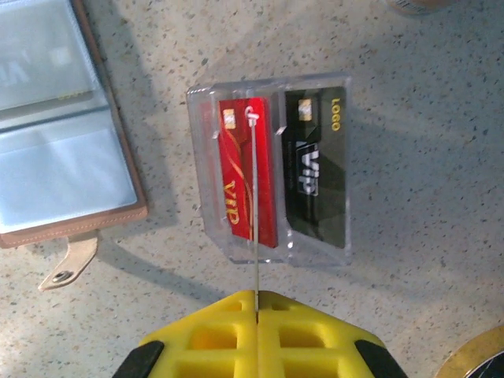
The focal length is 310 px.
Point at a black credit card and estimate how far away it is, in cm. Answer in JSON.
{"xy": [313, 151], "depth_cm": 15.9}
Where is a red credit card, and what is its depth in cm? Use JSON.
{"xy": [240, 112], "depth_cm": 16.9}
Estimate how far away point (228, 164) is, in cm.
18.7
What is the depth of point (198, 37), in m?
0.189
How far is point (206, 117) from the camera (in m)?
0.198
